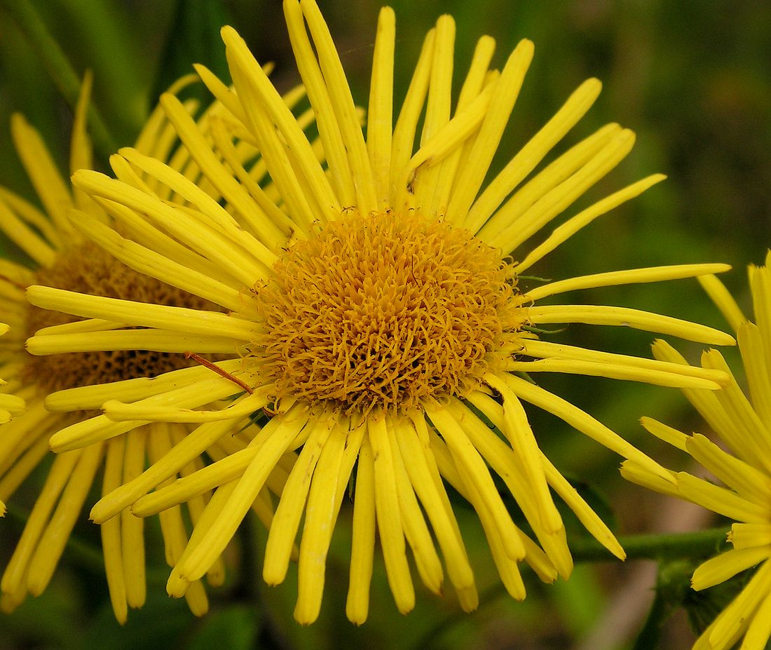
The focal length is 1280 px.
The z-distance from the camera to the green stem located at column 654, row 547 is 68 mm.
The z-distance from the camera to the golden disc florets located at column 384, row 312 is 66 mm.
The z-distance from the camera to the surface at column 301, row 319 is 67 mm.
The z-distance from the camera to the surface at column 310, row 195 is 70 mm.
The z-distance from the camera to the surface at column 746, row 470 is 64 mm.
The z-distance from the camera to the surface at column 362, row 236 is 68 mm.
